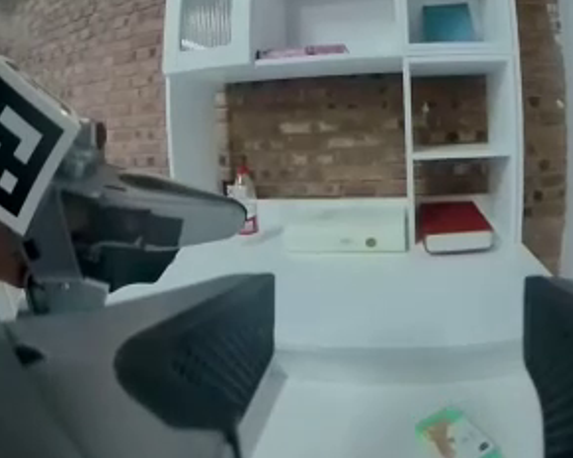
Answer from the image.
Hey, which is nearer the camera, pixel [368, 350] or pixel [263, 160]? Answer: Should be pixel [368, 350].
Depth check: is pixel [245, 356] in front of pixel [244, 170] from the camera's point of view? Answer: yep
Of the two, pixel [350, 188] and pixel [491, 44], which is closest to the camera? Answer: Pixel [491, 44].
